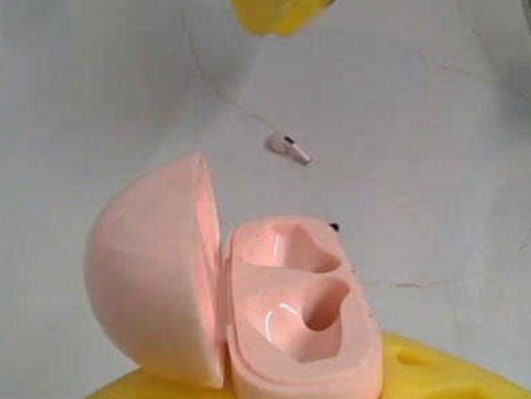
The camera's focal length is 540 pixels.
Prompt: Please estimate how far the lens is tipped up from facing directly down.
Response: 42°.

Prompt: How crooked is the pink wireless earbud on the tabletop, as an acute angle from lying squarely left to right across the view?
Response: 41°.

